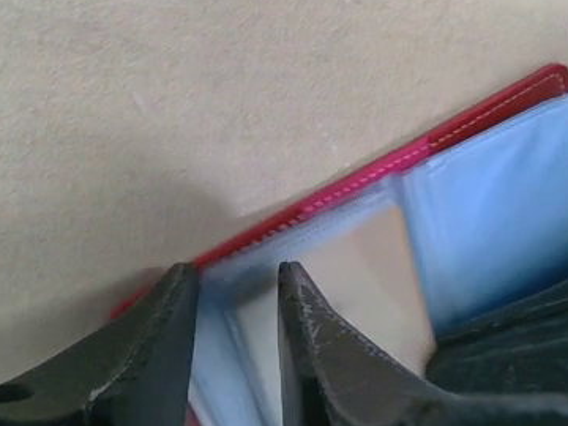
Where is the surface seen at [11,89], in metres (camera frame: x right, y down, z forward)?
(-0.058, -0.026, 0.127)

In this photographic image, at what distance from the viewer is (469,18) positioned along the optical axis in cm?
17.6

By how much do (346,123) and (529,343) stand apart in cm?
8.1

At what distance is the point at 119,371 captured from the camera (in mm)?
83

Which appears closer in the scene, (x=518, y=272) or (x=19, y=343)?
(x=19, y=343)

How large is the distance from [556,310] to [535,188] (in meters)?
0.037

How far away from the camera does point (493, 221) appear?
0.187m

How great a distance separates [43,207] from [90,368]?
65 mm

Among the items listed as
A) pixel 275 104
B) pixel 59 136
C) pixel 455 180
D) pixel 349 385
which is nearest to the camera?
pixel 349 385

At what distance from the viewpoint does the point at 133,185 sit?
0.475ft

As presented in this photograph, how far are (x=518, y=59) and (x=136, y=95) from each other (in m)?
0.120

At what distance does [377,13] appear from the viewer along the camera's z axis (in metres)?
0.162

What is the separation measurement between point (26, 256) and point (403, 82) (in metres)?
0.108

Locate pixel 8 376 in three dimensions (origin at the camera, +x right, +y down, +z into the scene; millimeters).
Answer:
(-65, 38, 145)

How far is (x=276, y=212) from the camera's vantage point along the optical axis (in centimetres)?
16.5

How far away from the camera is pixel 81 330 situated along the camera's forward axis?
149 mm

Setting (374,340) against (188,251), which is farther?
(374,340)

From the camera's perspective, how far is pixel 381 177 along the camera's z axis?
0.574 ft

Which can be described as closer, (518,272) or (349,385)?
(349,385)

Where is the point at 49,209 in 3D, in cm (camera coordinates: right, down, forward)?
(-5.3, -0.1, 13.7)

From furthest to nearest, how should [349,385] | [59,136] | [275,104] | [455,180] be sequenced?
[455,180], [275,104], [59,136], [349,385]

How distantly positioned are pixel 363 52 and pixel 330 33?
0.012 metres

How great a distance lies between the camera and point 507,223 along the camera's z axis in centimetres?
18.9
